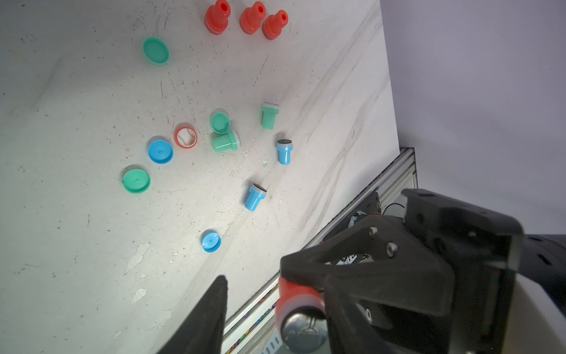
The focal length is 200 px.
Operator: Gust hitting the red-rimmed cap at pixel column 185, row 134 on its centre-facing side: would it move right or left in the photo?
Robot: left
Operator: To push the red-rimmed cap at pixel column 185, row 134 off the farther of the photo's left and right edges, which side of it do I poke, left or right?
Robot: left
